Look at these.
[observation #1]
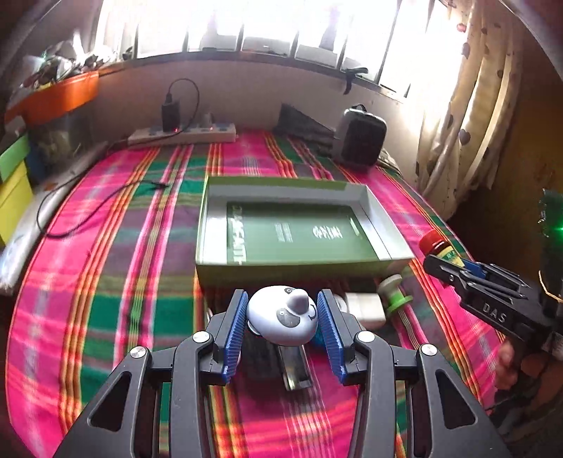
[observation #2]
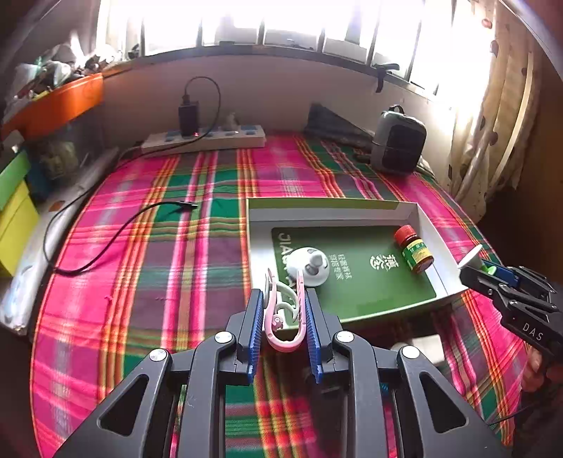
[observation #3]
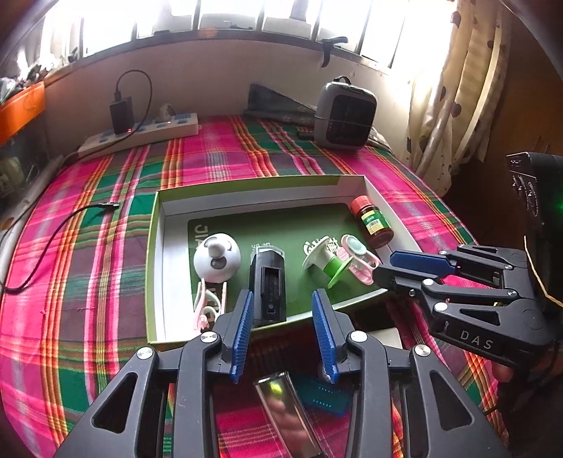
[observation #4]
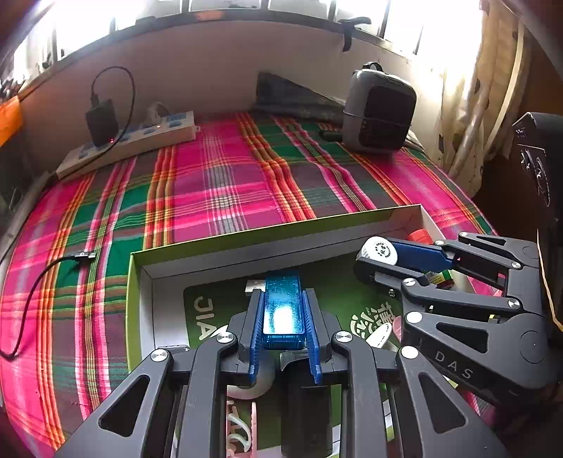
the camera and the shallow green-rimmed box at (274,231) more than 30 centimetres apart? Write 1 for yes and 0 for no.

0

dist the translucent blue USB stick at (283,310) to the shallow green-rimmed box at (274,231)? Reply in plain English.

Somewhere around 5.4 centimetres.

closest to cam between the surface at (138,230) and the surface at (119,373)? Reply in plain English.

The surface at (119,373), it seems.

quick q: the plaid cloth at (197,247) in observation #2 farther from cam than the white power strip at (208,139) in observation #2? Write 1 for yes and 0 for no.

0

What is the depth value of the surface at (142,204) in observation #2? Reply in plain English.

Somewhere near 25.8 centimetres.

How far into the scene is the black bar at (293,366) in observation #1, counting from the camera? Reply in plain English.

It's roughly 14.5 centimetres from the lens.

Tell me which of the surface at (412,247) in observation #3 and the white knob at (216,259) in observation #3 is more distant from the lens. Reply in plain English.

It's the surface at (412,247) in observation #3.

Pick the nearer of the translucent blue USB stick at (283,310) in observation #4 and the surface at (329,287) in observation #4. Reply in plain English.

Going with the translucent blue USB stick at (283,310) in observation #4.

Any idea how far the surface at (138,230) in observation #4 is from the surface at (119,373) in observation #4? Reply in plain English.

roughly 12.5 centimetres

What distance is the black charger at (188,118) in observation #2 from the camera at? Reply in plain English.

Approximately 34.9 centimetres.

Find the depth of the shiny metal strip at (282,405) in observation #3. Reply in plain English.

Roughly 10.1 centimetres.

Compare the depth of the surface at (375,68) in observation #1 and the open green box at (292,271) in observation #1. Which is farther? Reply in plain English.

Farther: the surface at (375,68) in observation #1

